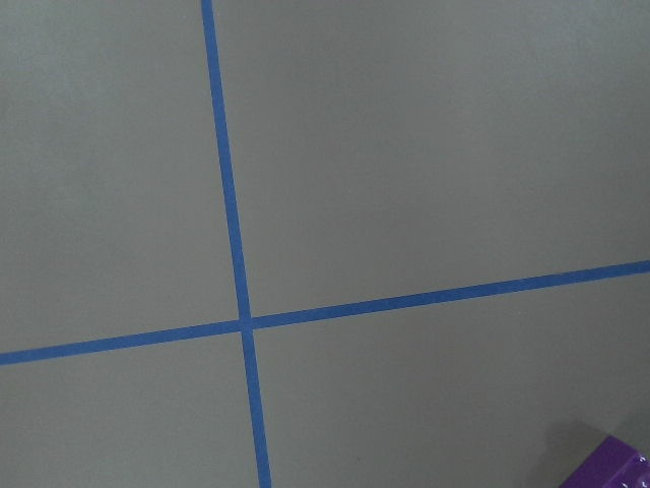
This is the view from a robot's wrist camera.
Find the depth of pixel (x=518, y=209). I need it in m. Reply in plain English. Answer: Depth: 0.401 m.
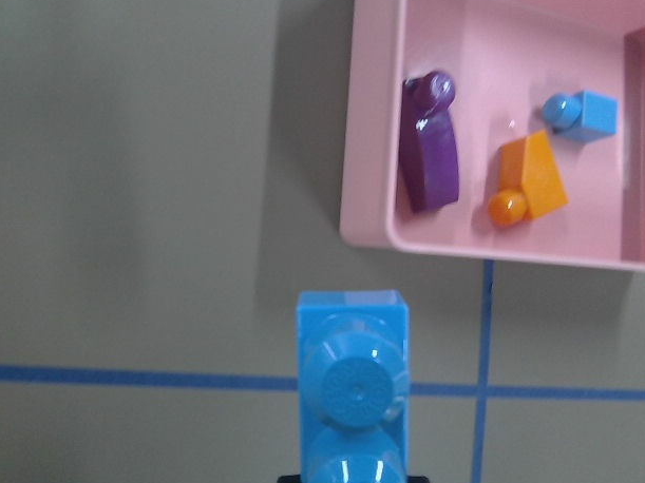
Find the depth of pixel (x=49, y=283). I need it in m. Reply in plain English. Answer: Depth: 0.309 m.
